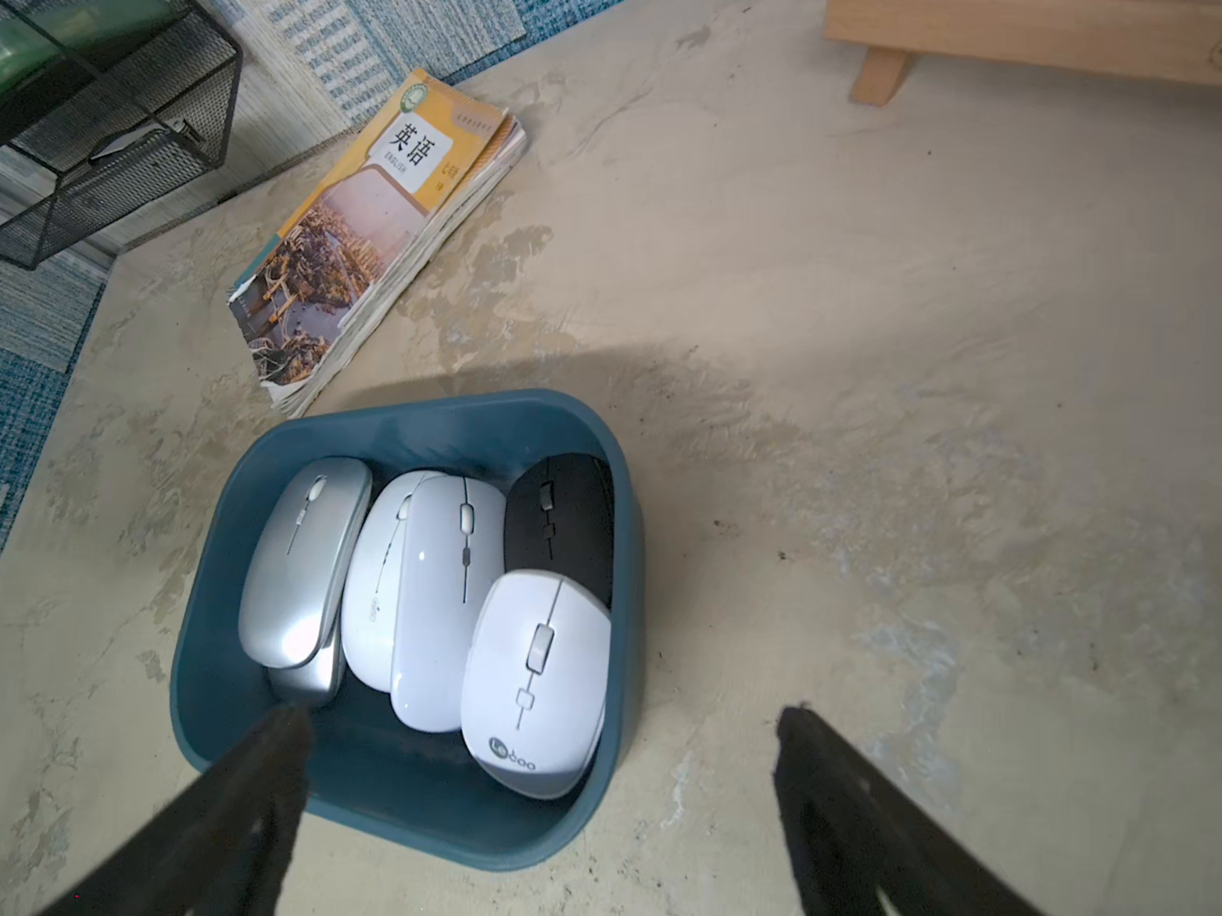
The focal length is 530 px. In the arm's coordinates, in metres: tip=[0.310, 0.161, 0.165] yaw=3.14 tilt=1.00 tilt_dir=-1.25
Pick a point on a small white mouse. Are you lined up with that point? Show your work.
Small white mouse: pixel (542, 640)
Going straight down, the gripper lands at: (706, 735)
Gap right in the picture ≈ -0.044 m
Gap up in the picture ≈ 0.029 m
Picture right, in the arm's axes = (cos(yaw), sin(yaw)) = (cos(3.14), sin(3.14)) = (-1.000, 0.002)
Picture up, in the arm's axes = (-sin(yaw), cos(yaw)) = (-0.002, -1.000)
Move = gap right × picture right + gap up × picture up = -0.044 × (-1.000, 0.002) + 0.029 × (-0.002, -1.000) = (0.044, -0.029) m
Goal = tip + move = (0.310, 0.161) + (0.044, -0.029) = (0.354, 0.132) m
Distance to move = √(0.044² + (-0.029)²) = 0.053 m
Lined up (within 0.02 m)? 0.053 ≥ 0.02, so no
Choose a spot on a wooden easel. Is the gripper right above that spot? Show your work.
Wooden easel: pixel (933, 19)
Going straight down, the gripper lands at: (706, 735)
Gap right in the picture ≈ 0.137 m
Gap up in the picture ≈ 0.245 m
Picture right, in the arm's axes = (cos(yaw), sin(yaw)) = (cos(3.14), sin(3.14)) = (-1.000, 0.002)
Picture up, in the arm's axes = (-sin(yaw), cos(yaw)) = (-0.002, -1.000)
Move = gap right × picture right + gap up × picture up = 0.137 × (-1.000, 0.002) + 0.245 × (-0.002, -1.000) = (-0.137, -0.245) m
Goal = tip + move = (0.310, 0.161) + (-0.137, -0.245) = (0.173, -0.084) m
Distance to move = √((-0.137)² + (-0.245)²) = 0.281 m
Lined up (within 0.02 m)? 0.281 ≥ 0.02, so no
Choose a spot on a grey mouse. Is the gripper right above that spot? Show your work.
Grey mouse: pixel (302, 556)
Going straight down, the gripper lands at: (706, 735)
Gap right in the picture ≈ -0.202 m
Gap up in the picture ≈ 0.081 m
Picture right, in the arm's axes = (cos(yaw), sin(yaw)) = (cos(3.14), sin(3.14)) = (-1.000, 0.002)
Picture up, in the arm's axes = (-sin(yaw), cos(yaw)) = (-0.002, -1.000)
Move = gap right × picture right + gap up × picture up = -0.202 × (-1.000, 0.002) + 0.081 × (-0.002, -1.000) = (0.202, -0.081) m
Goal = tip + move = (0.310, 0.161) + (0.202, -0.081) = (0.512, 0.080) m
Distance to move = √(0.202² + (-0.081)²) = 0.218 m
Lined up (within 0.02 m)? 0.218 ≥ 0.02, so no
